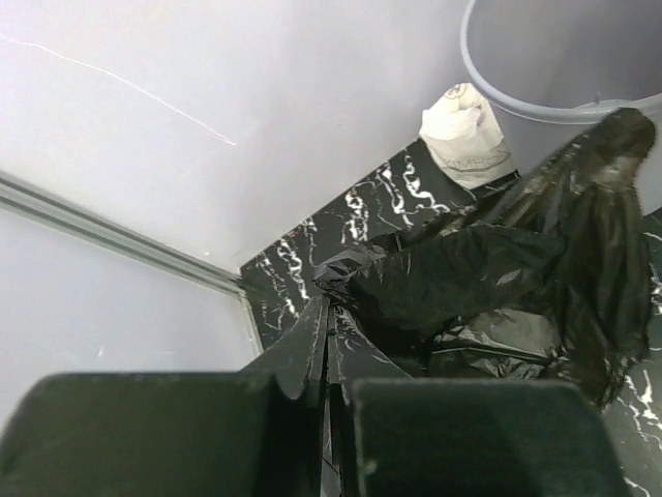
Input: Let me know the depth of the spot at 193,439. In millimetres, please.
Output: I'd say 31 mm.
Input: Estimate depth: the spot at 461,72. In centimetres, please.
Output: 63.3 cm or so.
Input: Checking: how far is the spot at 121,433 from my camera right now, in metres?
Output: It's 0.031 m away.
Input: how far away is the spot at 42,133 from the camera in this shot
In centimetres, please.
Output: 47.2 cm from the camera.
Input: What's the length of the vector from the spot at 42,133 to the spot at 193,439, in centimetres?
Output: Somewhere around 57.3 cm.
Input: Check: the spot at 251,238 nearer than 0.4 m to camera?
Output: no
